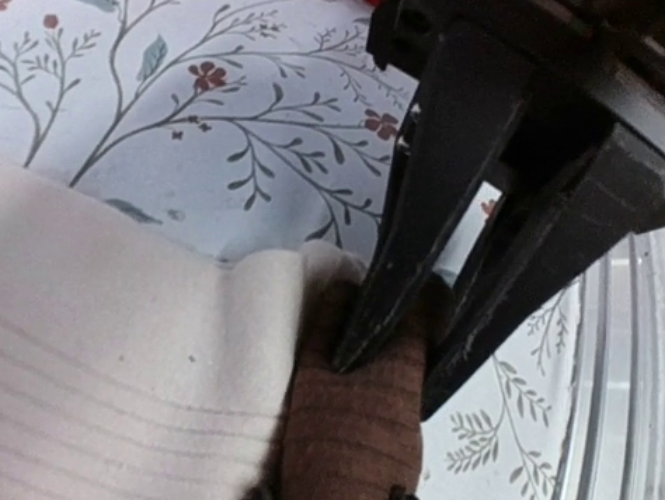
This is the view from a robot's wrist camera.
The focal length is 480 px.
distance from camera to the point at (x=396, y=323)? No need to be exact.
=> The depth is 10cm.
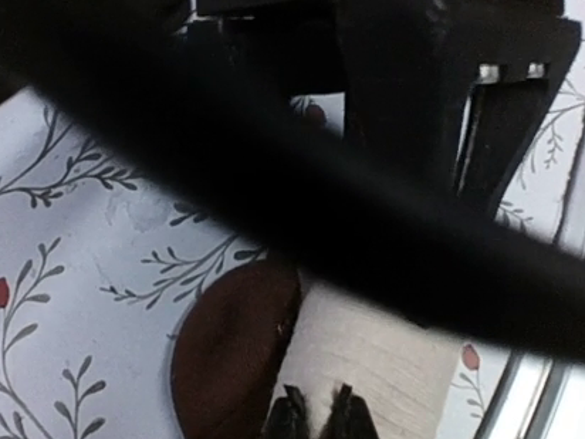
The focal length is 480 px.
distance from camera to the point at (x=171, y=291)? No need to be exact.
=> The depth is 15cm.
